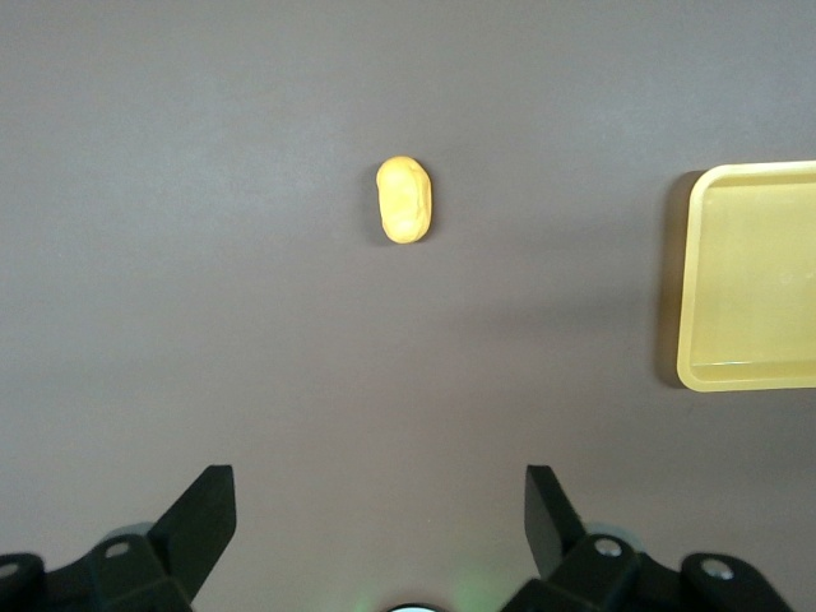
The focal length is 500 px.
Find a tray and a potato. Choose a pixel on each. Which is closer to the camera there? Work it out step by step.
Tray: pixel (751, 273), depth ≈ 57.5 cm
Potato: pixel (406, 202), depth ≈ 51.5 cm
Compare the depths: 51.5 < 57.5
Answer: potato
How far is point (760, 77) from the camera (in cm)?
53.0
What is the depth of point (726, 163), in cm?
55.0
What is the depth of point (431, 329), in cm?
60.1
